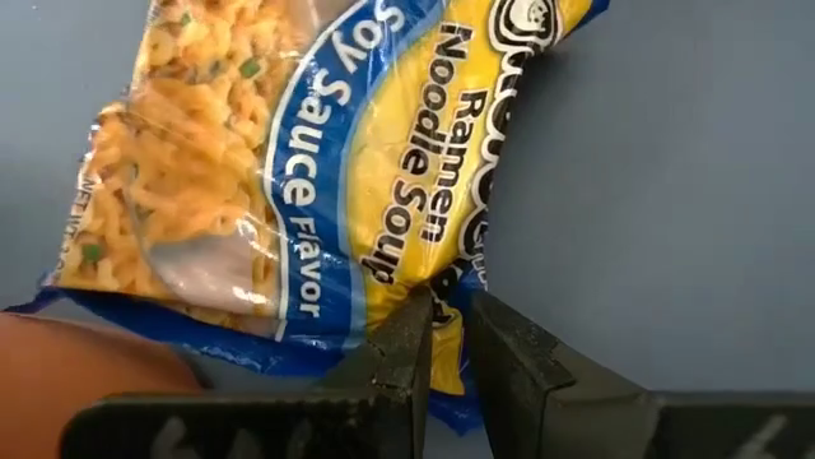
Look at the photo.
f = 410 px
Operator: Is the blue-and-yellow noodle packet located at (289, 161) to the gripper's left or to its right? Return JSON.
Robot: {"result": "left"}
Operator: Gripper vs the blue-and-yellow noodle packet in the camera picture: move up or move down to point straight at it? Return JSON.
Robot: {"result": "up"}
